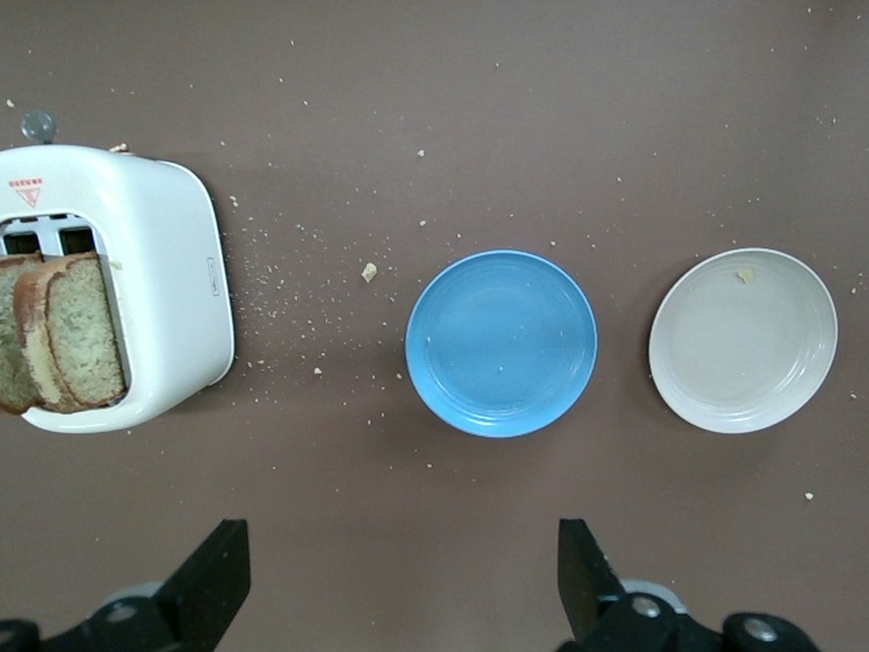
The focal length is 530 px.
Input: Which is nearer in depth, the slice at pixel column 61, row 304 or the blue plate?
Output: the slice
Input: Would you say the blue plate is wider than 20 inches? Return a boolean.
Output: false
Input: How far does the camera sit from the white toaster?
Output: 14.9 inches
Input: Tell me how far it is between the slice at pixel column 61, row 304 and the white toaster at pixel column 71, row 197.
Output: 3.5 inches
